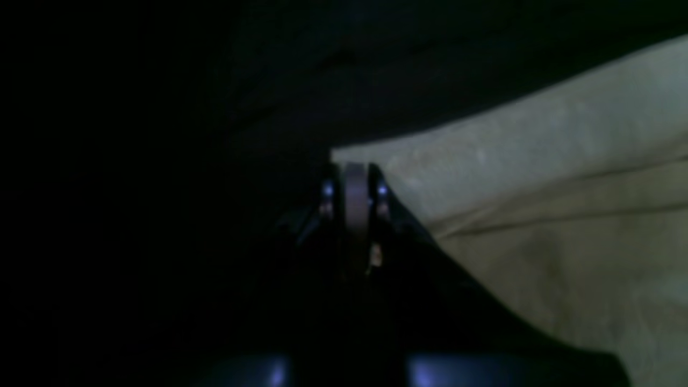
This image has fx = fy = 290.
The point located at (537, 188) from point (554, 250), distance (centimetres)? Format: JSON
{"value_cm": 3.7}
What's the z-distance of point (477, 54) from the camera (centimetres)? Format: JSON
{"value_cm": 16.9}
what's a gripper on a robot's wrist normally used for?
grabbing and holding things
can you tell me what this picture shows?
it's a dark, blurry close-up of a pale greyish-green, creased material on the right, with a dark shape in front of it and black all around.
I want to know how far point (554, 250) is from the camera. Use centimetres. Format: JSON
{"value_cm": 16.7}
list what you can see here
pale creased material, dark shape, dark background
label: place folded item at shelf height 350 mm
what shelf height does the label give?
350 mm
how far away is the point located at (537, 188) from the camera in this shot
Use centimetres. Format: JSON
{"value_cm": 16.7}
